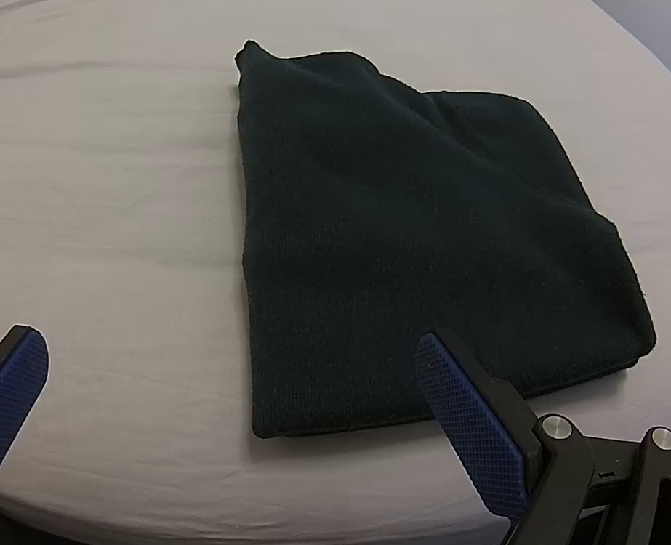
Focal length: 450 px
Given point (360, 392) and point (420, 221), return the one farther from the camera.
Point (420, 221)
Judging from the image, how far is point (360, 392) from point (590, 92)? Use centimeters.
55.1cm
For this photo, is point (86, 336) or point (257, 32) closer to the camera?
Point (86, 336)
